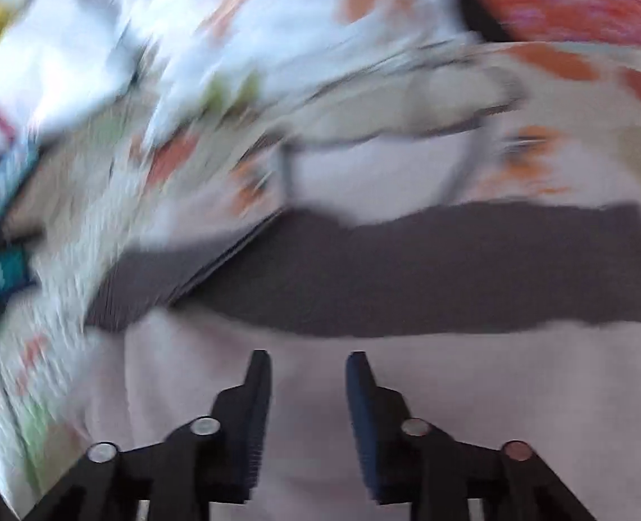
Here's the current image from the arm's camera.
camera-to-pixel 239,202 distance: 0.298 meters
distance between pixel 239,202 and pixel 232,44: 0.183 meters
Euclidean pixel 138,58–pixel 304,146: 0.532 meters
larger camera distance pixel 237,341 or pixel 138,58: pixel 138,58
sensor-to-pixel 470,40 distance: 0.290 meters
